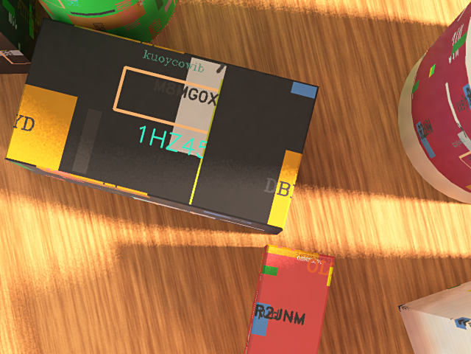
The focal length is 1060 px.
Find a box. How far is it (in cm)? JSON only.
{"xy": [162, 126], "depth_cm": 45.2}
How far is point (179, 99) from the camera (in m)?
0.453
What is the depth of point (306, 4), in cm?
53.1
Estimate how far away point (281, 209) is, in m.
0.449
